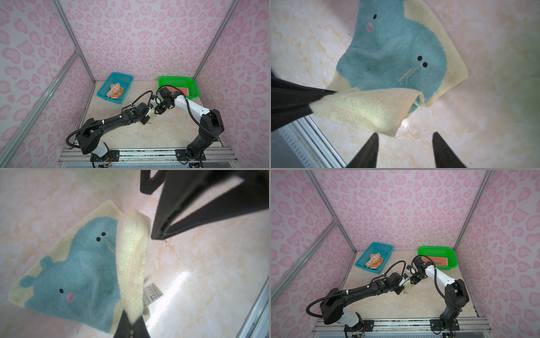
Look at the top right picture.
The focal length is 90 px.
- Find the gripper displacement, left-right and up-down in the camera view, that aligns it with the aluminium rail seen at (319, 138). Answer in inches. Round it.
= left: 9, down: 6
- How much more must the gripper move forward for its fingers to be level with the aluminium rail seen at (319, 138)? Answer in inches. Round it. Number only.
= 4
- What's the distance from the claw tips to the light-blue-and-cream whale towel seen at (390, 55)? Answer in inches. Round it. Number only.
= 5
